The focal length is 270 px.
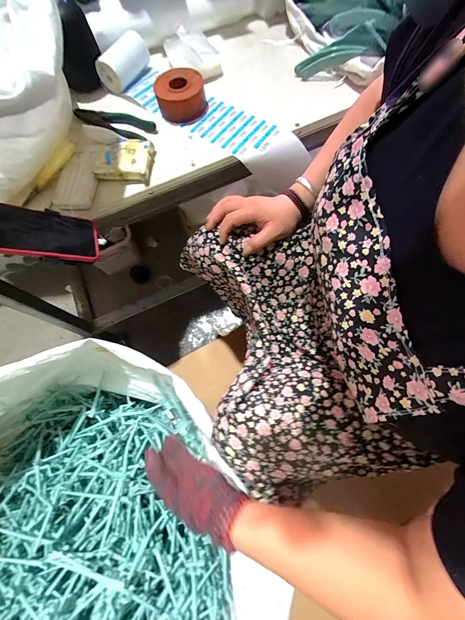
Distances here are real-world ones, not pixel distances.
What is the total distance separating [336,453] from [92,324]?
0.863 meters

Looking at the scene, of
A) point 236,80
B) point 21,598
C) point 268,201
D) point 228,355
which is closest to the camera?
point 268,201

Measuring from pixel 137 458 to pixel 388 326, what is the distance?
566mm

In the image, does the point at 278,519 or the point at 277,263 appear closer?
the point at 278,519

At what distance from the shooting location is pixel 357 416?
0.344 metres

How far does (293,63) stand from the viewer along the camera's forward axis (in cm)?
62.0

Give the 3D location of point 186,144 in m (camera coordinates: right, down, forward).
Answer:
(-0.093, -0.333, 0.541)

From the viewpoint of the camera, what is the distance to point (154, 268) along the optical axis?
112.9 cm

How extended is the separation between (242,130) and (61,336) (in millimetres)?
1025

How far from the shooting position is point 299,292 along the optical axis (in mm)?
466

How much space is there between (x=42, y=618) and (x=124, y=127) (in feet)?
2.984

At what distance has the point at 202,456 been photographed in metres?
0.643

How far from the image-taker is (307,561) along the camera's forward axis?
26.3 centimetres

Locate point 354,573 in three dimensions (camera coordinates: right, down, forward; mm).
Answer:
(110, 237, 242)

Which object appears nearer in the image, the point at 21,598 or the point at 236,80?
the point at 21,598

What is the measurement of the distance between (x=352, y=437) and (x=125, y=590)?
47.1cm

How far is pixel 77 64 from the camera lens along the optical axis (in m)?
0.598

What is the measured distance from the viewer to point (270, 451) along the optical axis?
33.6 centimetres

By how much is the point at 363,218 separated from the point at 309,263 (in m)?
0.203

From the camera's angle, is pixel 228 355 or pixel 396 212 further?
pixel 228 355

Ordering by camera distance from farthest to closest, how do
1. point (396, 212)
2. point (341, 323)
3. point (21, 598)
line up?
point (21, 598)
point (341, 323)
point (396, 212)

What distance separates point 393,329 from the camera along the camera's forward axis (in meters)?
0.211

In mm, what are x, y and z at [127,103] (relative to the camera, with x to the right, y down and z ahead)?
(-232, -457, 594)
